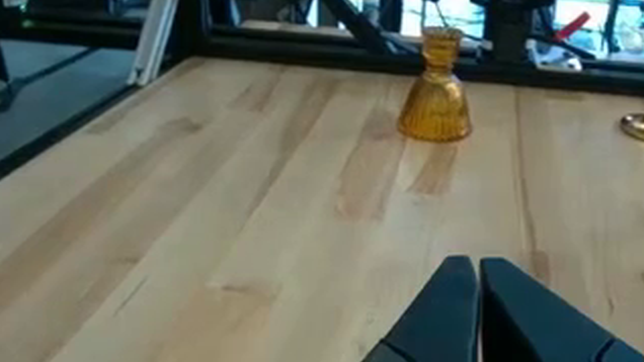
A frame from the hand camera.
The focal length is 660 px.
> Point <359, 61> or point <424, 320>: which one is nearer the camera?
Point <424, 320>
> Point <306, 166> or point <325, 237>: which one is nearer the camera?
Point <325, 237>
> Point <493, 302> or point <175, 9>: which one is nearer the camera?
Point <493, 302>
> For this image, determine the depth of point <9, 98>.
0.67 m
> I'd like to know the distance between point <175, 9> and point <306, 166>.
0.31 m
